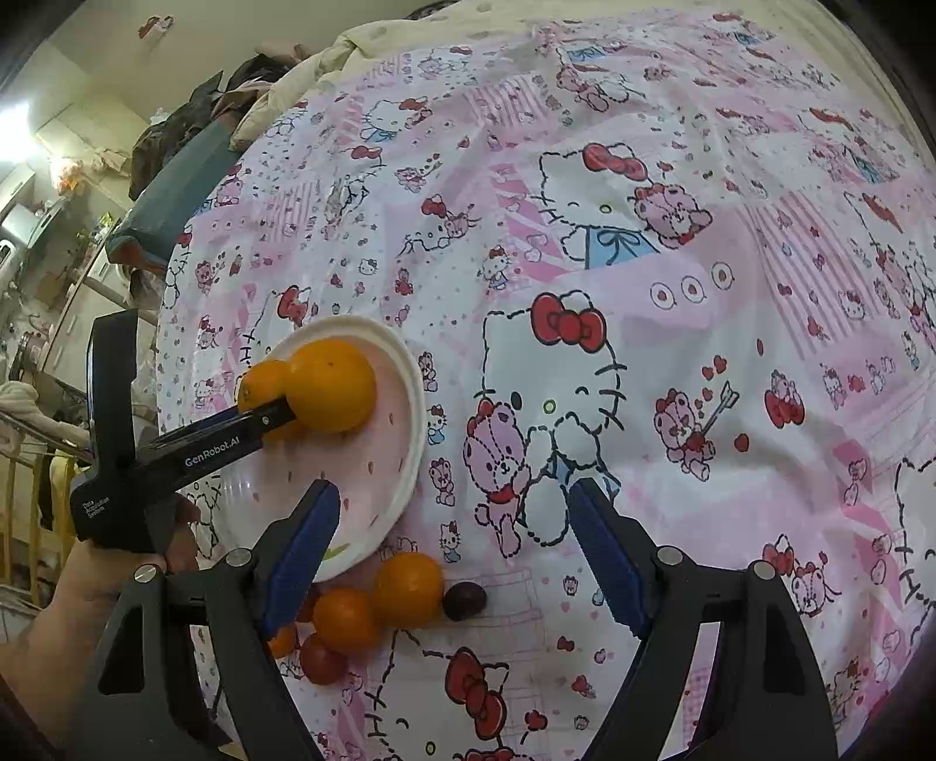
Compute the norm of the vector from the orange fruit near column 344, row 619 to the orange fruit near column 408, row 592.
The distance is about 4.7 cm.
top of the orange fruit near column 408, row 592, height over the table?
It reaches 2.5 cm.
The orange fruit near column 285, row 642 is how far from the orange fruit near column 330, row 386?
Approximately 18.8 cm.
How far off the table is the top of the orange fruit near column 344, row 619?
Its top is 3.1 cm up.
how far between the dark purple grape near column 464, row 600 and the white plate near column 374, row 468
Estimated: 10.6 cm.
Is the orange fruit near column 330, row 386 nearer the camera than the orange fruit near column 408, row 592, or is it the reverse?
The orange fruit near column 408, row 592 is in front.
